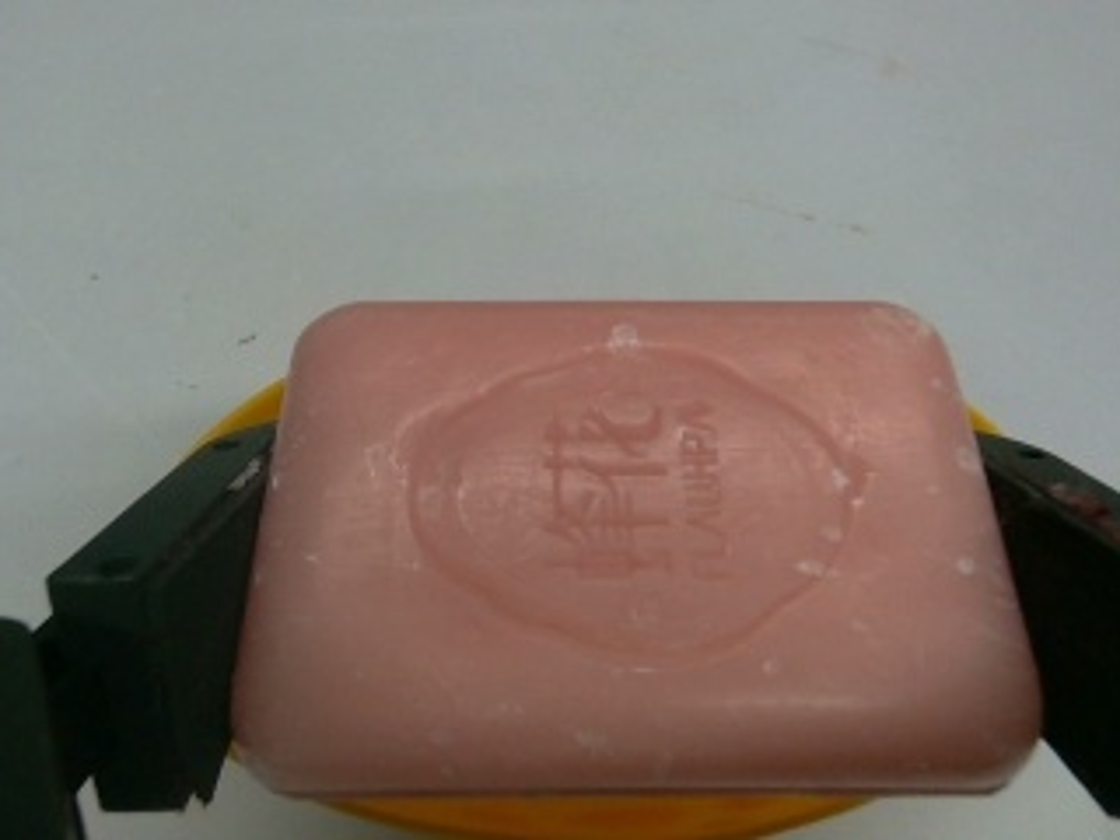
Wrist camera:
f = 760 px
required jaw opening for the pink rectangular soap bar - 4.6 cm
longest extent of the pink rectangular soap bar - 7.1 cm
